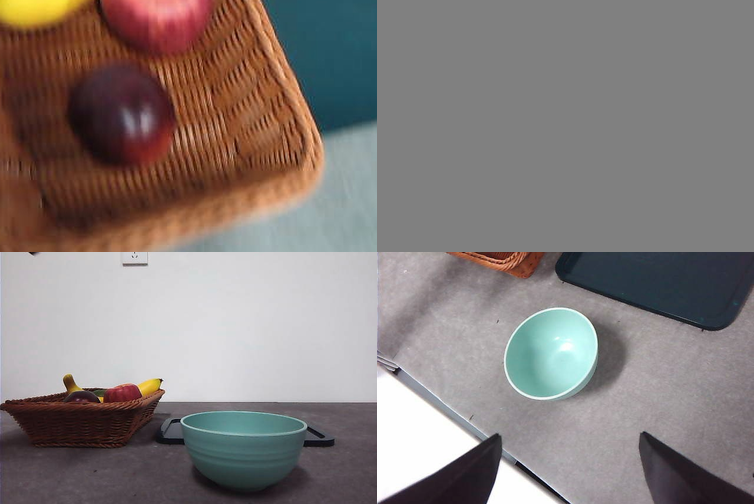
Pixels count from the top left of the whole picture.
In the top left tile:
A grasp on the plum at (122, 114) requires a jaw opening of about 5.4 cm.
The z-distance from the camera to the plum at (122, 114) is 28.6 cm.
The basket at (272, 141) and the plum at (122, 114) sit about 9.9 cm from each other.
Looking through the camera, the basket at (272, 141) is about 34.2 cm away.
